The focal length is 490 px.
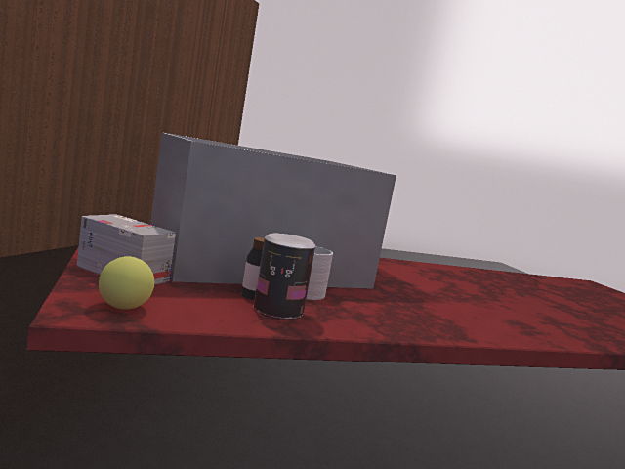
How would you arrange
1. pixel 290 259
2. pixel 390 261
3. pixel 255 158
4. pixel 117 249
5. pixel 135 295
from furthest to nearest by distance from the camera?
pixel 390 261, pixel 255 158, pixel 117 249, pixel 290 259, pixel 135 295

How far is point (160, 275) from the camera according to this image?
2.456 ft

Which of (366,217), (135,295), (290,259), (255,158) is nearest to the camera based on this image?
(135,295)

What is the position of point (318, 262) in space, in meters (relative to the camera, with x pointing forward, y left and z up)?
(0.800, -0.010, -0.045)

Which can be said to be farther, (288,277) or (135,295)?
(288,277)

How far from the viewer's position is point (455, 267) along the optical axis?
132.3 cm

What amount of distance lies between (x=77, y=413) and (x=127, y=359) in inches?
17.91

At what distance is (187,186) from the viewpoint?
0.75 m

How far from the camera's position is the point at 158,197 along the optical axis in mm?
937

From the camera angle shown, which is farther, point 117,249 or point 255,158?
point 255,158

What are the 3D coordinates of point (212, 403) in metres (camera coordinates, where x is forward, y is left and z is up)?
(1.935, 0.392, -0.659)

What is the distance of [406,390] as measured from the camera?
2.35 m

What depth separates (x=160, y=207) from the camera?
0.91 metres

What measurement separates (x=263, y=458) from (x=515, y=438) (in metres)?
1.11

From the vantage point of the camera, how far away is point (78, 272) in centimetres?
74.0

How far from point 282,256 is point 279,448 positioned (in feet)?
4.17

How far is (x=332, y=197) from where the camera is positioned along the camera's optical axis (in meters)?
0.86

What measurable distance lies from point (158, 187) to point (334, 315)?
1.430 feet

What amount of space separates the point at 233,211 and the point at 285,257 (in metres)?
0.16

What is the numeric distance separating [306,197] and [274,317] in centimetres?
23.9

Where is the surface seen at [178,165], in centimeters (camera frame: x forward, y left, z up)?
(80.5, 21.9, 11.2)

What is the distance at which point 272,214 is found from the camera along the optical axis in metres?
0.82
